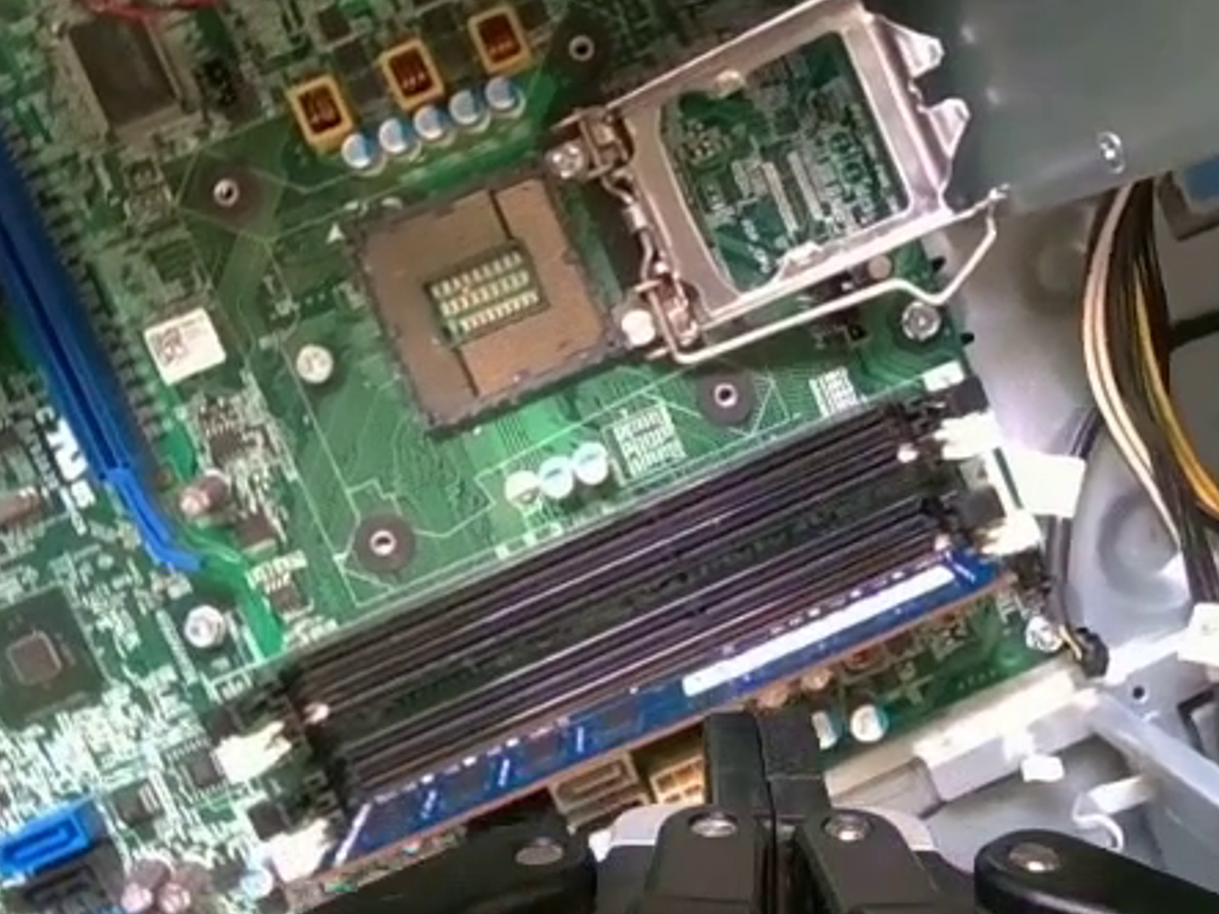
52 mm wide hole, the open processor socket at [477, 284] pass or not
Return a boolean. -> True
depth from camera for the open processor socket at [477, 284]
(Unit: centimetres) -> Roughly 21.7 cm.
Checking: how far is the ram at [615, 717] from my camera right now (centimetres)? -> 20.7 cm, roughly.
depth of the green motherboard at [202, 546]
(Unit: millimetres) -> Somewhere near 215 mm.
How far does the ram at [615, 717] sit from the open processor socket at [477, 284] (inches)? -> ~3.5 in
